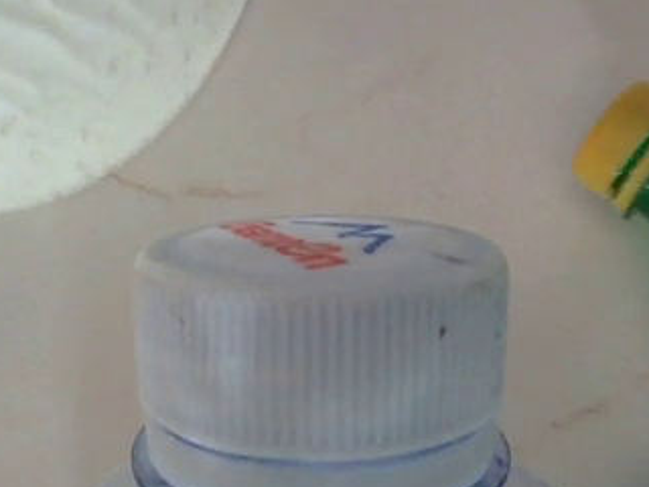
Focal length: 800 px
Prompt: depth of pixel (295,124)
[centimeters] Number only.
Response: 26.1

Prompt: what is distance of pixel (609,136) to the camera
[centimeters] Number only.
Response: 20.0

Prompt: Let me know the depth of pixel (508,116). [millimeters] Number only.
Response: 243

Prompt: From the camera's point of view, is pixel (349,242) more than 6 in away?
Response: No.

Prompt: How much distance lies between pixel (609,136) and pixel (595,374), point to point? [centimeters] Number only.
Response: 7.1

